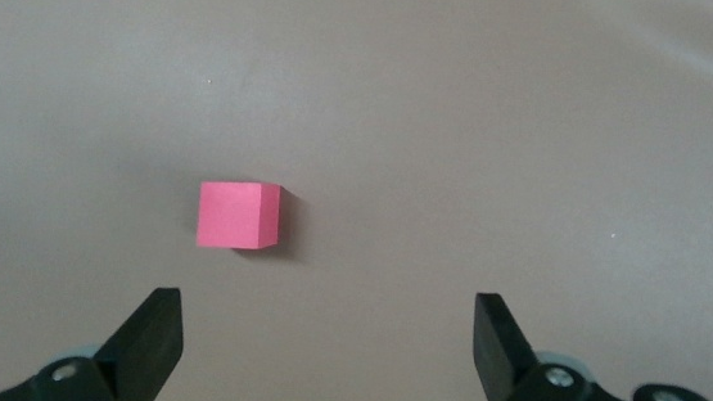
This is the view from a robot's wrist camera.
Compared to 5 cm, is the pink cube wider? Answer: Yep.
